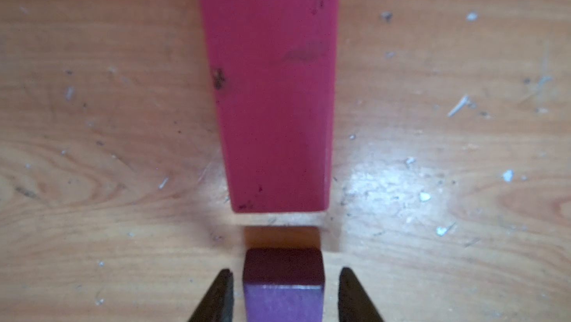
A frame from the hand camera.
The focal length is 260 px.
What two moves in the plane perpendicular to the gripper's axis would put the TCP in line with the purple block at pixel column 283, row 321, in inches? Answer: 0.0 in left, 0.4 in down
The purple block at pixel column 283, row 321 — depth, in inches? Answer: 3.7 in
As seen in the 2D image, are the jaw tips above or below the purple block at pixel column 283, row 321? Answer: above
